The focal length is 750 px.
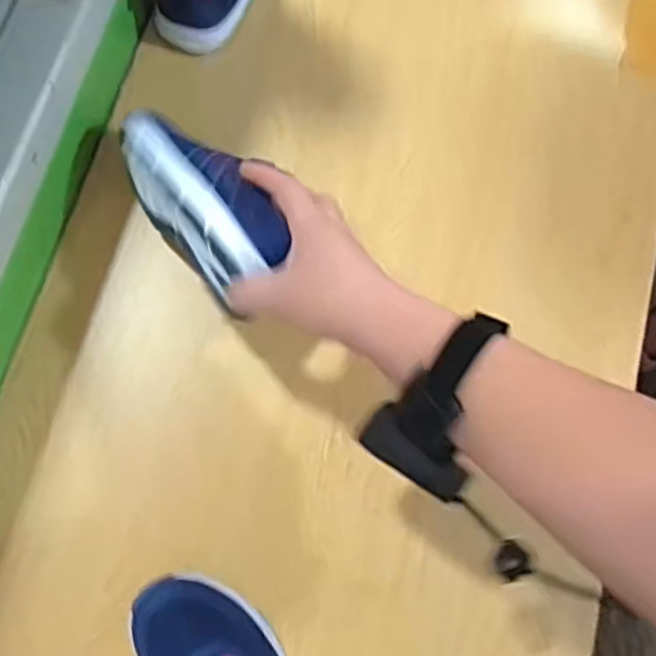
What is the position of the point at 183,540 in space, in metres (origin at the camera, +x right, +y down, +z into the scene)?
(-0.109, 0.157, 0.561)

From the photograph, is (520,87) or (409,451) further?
(520,87)

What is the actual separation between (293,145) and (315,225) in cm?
18.3

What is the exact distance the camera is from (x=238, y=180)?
1.731ft

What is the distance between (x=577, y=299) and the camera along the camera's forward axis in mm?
626

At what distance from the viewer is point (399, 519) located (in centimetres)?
57.5

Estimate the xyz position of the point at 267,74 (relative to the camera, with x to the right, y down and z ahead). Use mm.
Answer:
(-56, -228, 664)

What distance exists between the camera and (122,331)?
58.4 cm

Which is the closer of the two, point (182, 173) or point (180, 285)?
point (182, 173)

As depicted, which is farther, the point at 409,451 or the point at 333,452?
the point at 333,452

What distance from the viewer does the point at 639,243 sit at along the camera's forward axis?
0.651 m

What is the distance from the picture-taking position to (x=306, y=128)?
0.644 m

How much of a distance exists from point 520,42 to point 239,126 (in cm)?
27.0

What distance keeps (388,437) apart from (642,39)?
1.537ft

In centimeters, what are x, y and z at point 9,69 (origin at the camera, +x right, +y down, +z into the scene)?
(-21.8, -17.7, 49.1)

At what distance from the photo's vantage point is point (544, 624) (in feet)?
1.867

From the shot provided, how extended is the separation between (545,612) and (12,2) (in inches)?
22.64

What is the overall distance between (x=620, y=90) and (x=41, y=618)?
63.7cm

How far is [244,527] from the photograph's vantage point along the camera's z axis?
56.4cm

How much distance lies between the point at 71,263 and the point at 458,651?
0.413 meters

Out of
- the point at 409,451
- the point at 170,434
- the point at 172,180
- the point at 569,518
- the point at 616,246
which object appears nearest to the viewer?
the point at 569,518

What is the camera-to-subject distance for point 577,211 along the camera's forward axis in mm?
648

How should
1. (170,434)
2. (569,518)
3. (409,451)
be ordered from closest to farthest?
1. (569,518)
2. (409,451)
3. (170,434)
